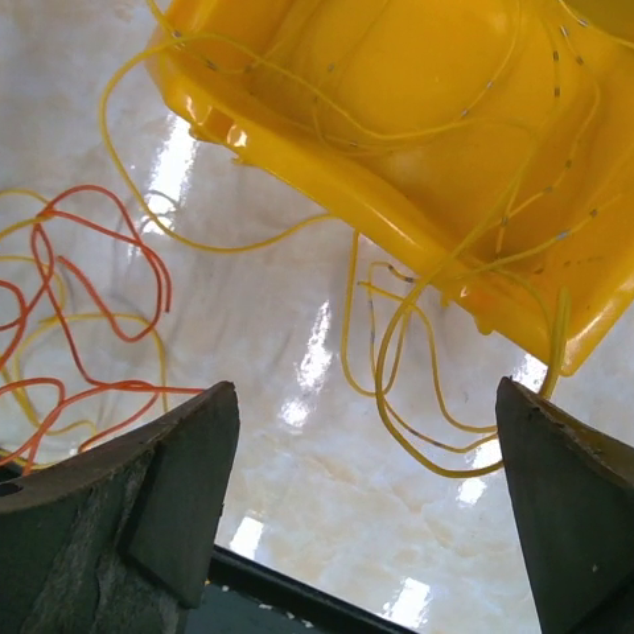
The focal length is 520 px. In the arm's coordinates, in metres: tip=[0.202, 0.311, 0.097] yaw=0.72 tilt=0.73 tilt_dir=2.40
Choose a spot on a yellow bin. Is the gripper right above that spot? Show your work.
Yellow bin: at (588, 122)
Where the gripper would land: (389, 338)
Offset right in the image ~ 0.078 m
Offset up in the image ~ 0.090 m
Image right, in the arm's axes = (cos(yaw), sin(yaw)) = (cos(0.72), sin(0.72)) = (0.752, 0.659)
Image up, in the arm's axes = (-sin(yaw), cos(yaw)) = (-0.659, 0.752)
Move = offset right * image right + offset up * image up = 0.078 * (0.752, 0.659) + 0.090 * (-0.659, 0.752) = (-0.001, 0.119) m
New position = tip + move = (0.202, 0.311) + (-0.001, 0.119) = (0.201, 0.430) m
Distance to move = sqrt((-0.001)**2 + 0.119**2) = 0.119 m
Lined up (within 0.02 m)? 0.119 >= 0.02, so no
